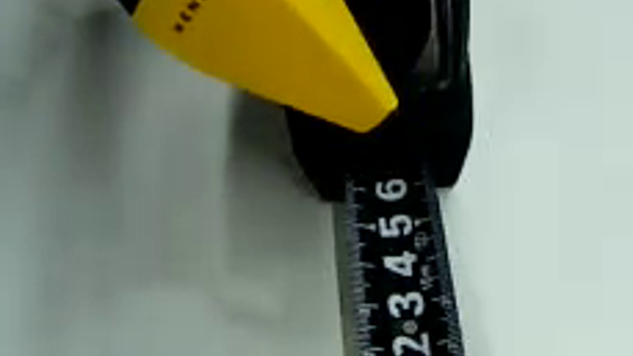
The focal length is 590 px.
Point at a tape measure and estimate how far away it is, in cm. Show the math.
Pixel: (396, 282)
Edge pixels: (346, 317), (455, 298)
Apparent span = √((455 - 346)² + (317 - 298)²) = 111 px
Real span ≈ 2.4 cm
Distance = focal length · real span / apparent span = 590 · 2.4 / 111 = 12.8 cm
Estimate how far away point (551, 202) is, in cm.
15.4
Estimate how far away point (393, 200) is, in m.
0.138
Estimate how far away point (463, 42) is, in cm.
13.1
